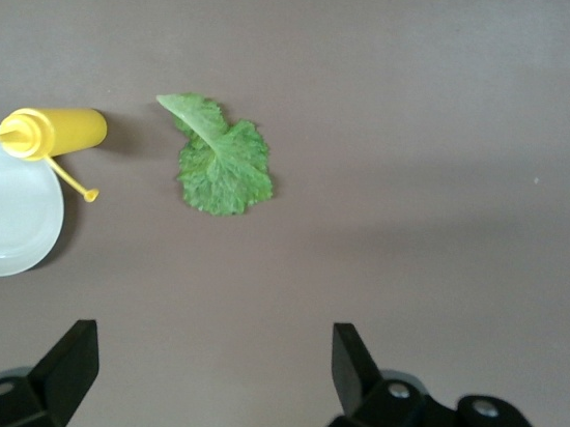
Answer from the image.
Operator: If the yellow squeeze bottle at [31, 133] and the green lettuce leaf exchange spots in this image, where does the green lettuce leaf sit relative to the yellow squeeze bottle at [31, 133], right or left?
Robot: left
Operator: The yellow squeeze bottle at [31, 133] is not as close as the green lettuce leaf to which side edge of the photo, right or left?
Robot: right
